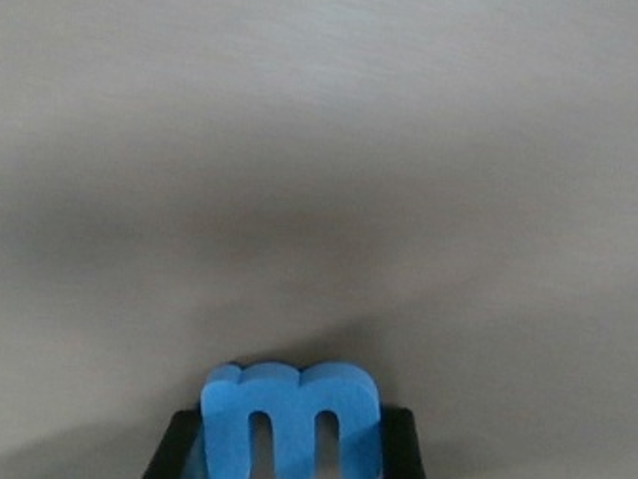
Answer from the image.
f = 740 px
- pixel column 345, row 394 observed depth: 151 millimeters
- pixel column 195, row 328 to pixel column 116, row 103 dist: 48 millimeters
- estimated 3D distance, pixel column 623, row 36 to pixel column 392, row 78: 46 millimeters
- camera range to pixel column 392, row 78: 142 millimeters
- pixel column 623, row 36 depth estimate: 139 millimeters
